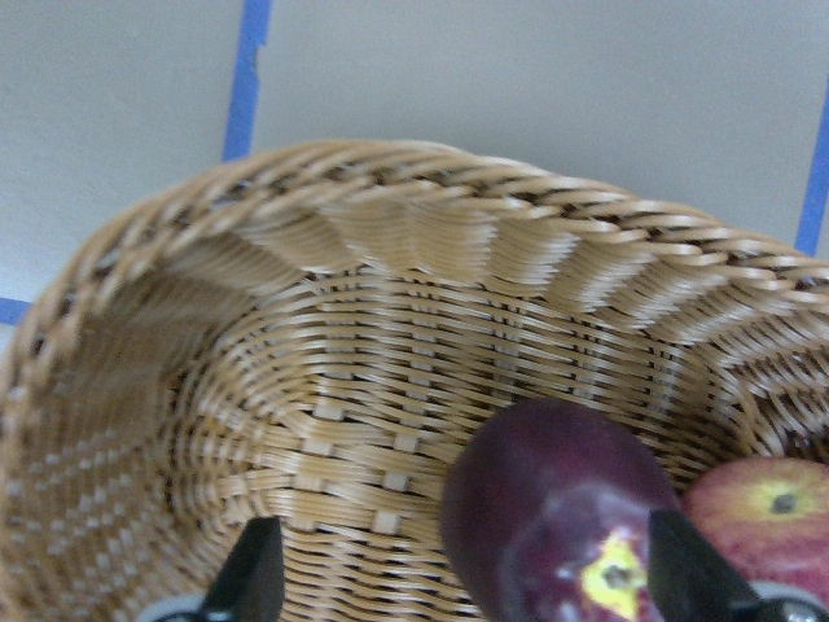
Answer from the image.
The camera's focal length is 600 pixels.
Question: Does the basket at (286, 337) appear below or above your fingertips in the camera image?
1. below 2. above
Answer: 2

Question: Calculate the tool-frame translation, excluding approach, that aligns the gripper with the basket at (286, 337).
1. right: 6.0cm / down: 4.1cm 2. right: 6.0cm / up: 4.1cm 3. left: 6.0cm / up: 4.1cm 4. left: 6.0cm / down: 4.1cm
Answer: 3

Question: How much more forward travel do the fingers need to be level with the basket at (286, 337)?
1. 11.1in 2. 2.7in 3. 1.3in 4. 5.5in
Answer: 2

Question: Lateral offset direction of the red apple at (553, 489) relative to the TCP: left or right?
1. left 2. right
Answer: 2

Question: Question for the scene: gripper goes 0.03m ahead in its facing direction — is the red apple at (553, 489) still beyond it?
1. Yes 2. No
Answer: 2

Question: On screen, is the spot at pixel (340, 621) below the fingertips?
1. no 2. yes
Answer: 2

